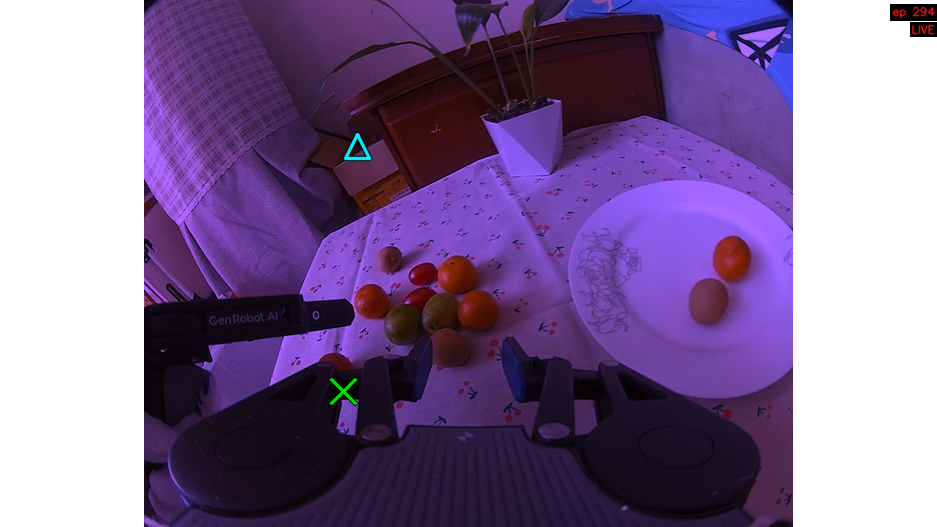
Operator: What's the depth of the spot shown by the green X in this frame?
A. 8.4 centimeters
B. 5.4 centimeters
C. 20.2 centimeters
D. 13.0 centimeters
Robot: A
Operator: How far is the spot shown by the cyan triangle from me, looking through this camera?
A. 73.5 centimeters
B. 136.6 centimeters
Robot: A
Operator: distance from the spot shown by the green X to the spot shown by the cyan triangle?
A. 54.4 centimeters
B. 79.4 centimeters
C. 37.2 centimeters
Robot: B
